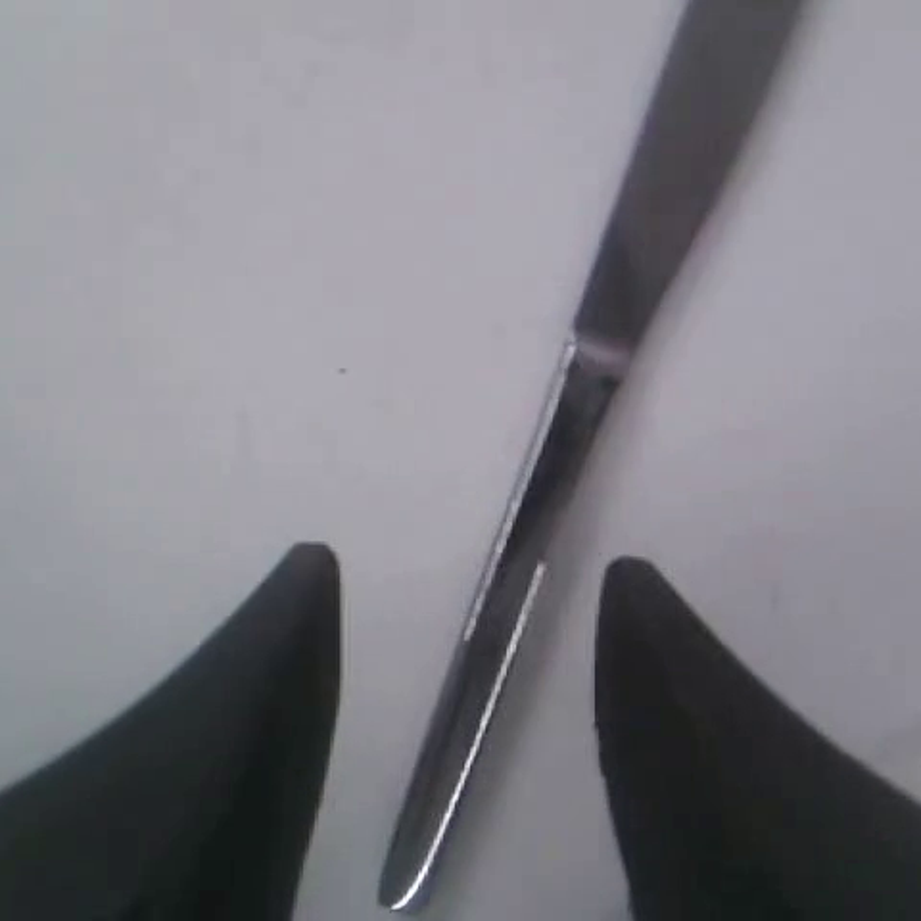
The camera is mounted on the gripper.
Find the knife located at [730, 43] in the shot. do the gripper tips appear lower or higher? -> lower
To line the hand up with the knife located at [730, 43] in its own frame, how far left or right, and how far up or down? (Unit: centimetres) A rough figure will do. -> right: 4 centimetres, up: 8 centimetres
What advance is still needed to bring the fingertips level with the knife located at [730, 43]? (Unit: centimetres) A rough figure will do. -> around 7 centimetres
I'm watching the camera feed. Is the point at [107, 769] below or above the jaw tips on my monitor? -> below
